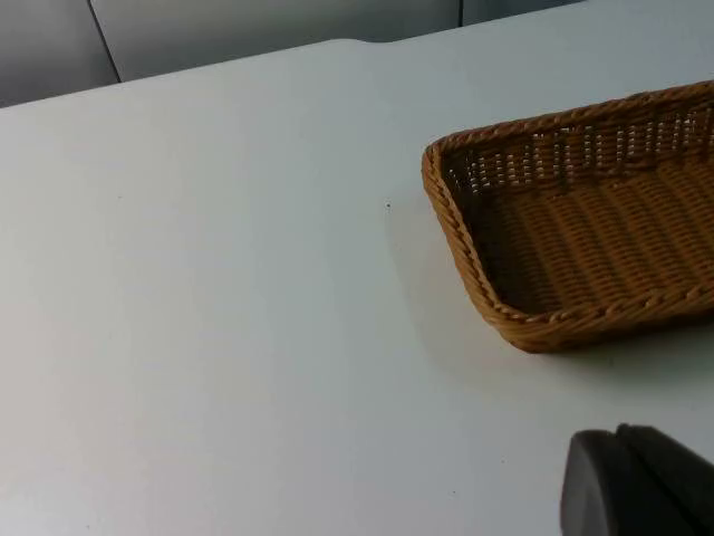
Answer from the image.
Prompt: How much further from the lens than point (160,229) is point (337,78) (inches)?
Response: 5.3 inches behind.

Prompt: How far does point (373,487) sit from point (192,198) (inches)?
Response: I get 12.1 inches.

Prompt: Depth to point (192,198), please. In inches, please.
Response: Close to 23.2 inches.

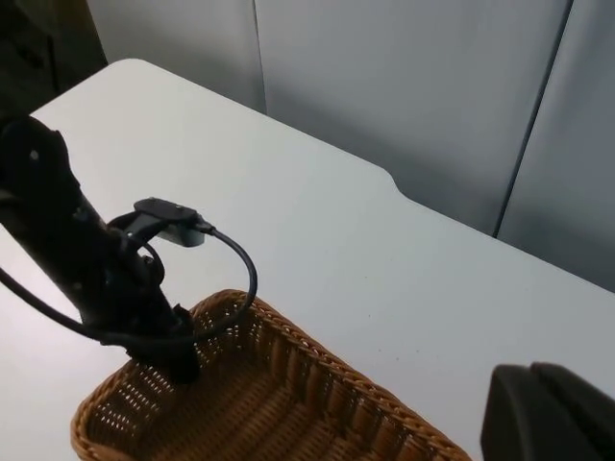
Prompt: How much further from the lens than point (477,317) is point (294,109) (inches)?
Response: 9.0 inches behind.

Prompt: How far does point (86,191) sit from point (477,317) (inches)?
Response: I get 19.8 inches.

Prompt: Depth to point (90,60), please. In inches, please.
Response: Close to 89.2 inches.

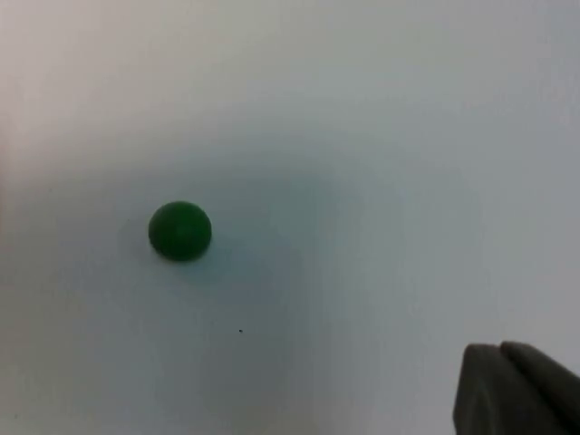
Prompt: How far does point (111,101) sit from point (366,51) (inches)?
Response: I get 9.1 inches.

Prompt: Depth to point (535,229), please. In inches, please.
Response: Close to 16.0 inches.

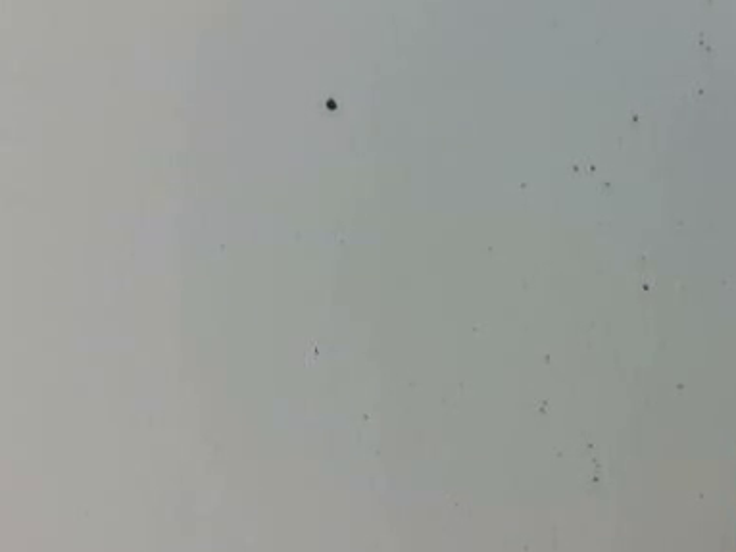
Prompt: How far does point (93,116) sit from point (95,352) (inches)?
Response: I get 1.8 inches.

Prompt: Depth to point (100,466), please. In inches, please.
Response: Close to 9.3 inches.

